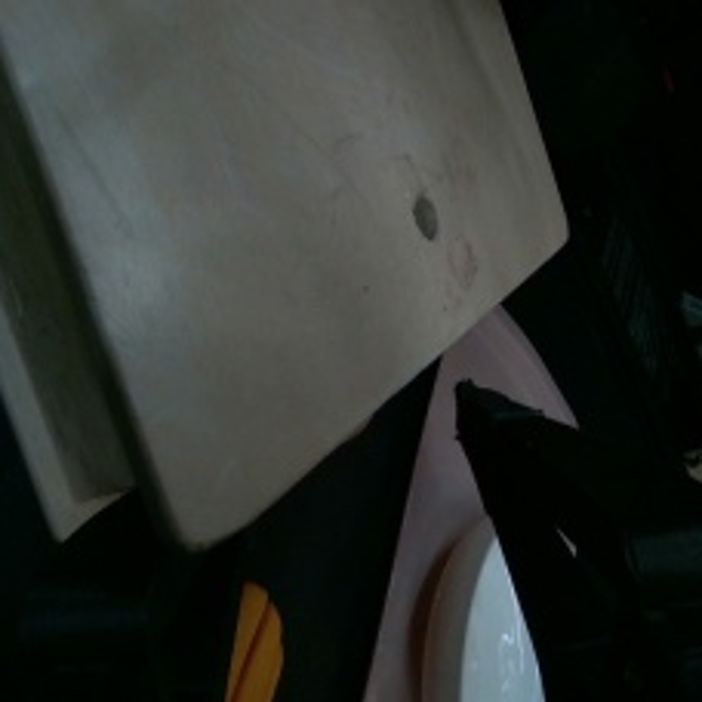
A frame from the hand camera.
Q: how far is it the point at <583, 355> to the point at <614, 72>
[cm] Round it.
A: 17
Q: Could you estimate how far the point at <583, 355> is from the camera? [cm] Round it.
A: 41
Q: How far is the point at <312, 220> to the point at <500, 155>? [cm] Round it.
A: 8
